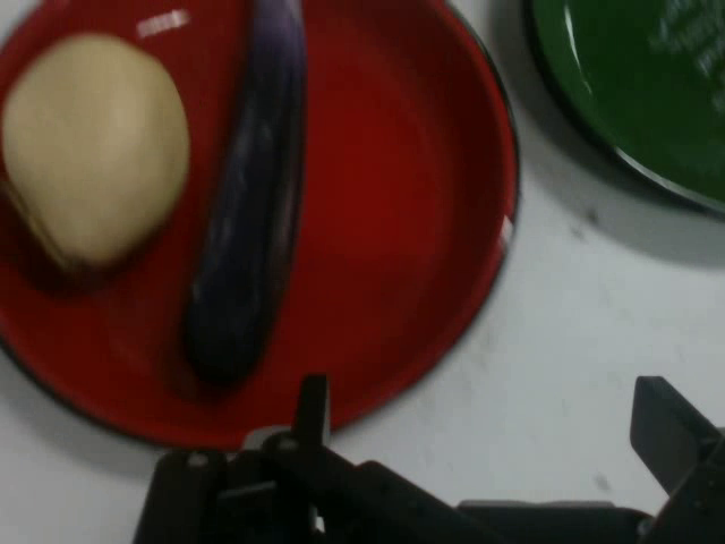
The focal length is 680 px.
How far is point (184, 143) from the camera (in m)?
0.309
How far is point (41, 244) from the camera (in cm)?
28.4
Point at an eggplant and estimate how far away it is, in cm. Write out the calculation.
Position in the image: (250, 204)
Opposite edges: (218, 184), (300, 202)
Size in pixels = sqrt((300 - 218)^2 + (202 - 184)^2) = 84 px
Actual size: about 3.7 cm
Distance from the camera = focal length * actual size / size in pixels = 680 * 3.7 / 84 = 30.0 cm
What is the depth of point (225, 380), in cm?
29.0
